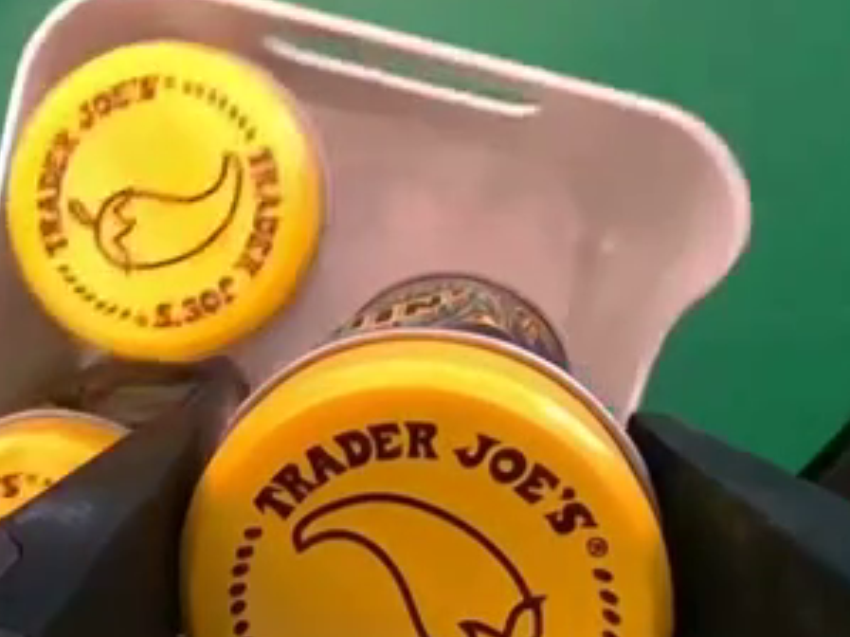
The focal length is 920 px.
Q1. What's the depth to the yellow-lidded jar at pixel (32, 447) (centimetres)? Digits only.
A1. 14.4

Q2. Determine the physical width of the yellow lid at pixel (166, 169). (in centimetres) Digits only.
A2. 4.8

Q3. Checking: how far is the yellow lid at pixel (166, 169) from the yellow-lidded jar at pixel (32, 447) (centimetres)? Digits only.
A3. 4.8

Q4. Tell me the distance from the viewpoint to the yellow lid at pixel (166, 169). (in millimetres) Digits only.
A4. 136

